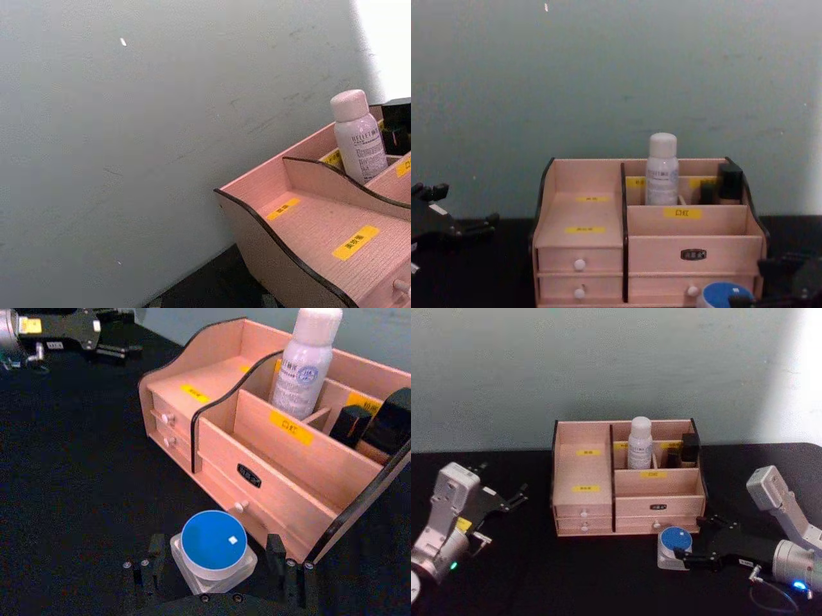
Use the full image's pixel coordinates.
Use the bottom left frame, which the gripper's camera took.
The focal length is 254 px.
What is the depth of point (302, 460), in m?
0.252
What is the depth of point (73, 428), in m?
0.398
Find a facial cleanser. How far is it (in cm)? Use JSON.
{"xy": [305, 362], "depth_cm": 22.4}
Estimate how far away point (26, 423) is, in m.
0.405
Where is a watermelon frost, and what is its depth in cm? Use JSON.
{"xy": [213, 545], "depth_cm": 20.1}
